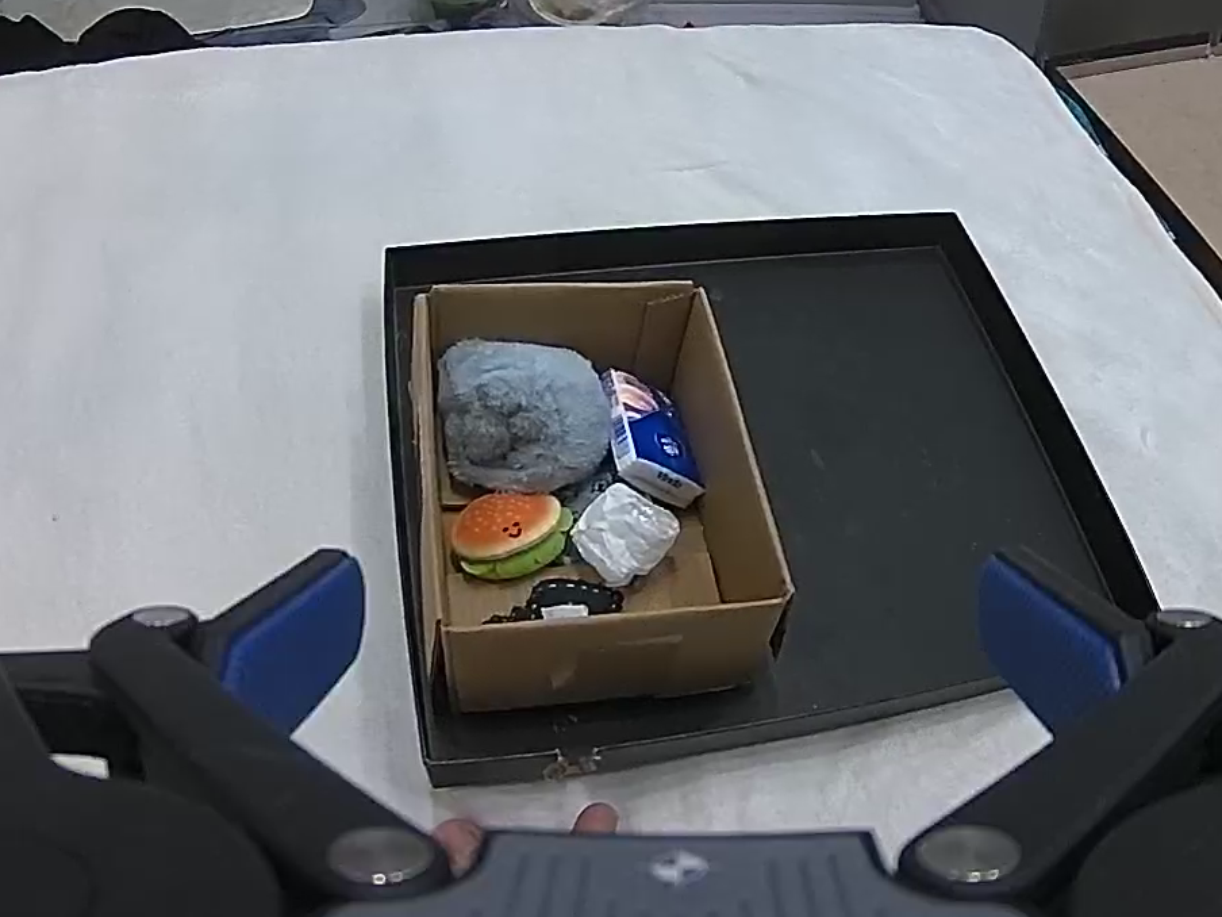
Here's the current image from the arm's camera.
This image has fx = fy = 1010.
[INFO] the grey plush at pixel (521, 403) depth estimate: 19.6 in
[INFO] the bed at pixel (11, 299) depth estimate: 24.1 in
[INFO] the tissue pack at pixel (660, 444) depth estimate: 21.0 in
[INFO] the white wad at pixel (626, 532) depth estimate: 19.3 in
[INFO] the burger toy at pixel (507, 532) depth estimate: 19.4 in
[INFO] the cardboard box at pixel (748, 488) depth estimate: 18.7 in
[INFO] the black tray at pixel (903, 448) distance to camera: 24.3 in
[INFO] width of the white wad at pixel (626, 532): 1.8 in
